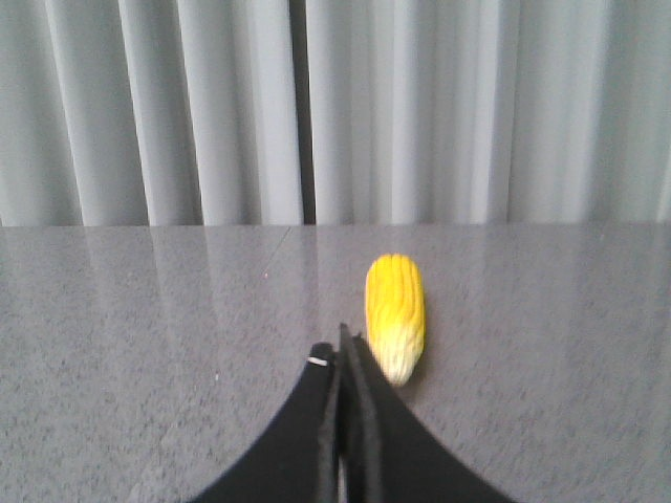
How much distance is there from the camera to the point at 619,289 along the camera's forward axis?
0.520 meters

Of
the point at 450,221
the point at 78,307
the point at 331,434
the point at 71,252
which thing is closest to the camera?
the point at 331,434

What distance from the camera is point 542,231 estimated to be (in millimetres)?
715

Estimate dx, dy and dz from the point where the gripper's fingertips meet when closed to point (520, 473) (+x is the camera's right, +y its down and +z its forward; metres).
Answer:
(0.102, 0.099, 0.175)

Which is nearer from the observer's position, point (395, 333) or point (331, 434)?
point (331, 434)

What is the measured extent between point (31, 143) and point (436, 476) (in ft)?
2.895

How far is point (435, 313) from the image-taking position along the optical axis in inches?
18.90

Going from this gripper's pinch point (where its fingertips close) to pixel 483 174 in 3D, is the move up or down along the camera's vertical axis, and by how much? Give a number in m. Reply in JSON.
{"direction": "up", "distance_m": 0.122}

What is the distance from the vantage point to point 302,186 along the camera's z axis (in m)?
0.777

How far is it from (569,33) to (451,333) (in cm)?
46.2

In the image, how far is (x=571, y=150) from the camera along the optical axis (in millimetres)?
713

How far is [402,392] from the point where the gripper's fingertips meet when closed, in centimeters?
26.4

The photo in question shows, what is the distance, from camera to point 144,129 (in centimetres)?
74.9

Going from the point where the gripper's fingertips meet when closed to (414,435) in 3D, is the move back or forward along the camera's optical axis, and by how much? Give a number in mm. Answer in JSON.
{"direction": "back", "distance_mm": 40}

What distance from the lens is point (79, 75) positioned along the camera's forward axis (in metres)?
0.739

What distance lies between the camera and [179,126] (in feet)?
2.548

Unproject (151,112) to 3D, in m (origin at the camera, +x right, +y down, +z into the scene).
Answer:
(-0.260, -0.183, 0.748)

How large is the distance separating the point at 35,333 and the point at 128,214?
1.231ft

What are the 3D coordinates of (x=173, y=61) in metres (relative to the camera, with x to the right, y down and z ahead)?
(-0.227, -0.255, 0.744)

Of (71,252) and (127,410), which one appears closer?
(127,410)

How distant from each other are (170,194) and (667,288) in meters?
0.656

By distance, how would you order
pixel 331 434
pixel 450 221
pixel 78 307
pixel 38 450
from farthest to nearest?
1. pixel 450 221
2. pixel 78 307
3. pixel 38 450
4. pixel 331 434

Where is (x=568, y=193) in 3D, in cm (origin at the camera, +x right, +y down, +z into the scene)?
(33.4, -6.5, 73.3)

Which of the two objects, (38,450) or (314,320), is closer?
(38,450)

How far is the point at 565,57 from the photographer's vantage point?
0.680 m

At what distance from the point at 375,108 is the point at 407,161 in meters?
0.087

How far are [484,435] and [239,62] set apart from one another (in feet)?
1.977
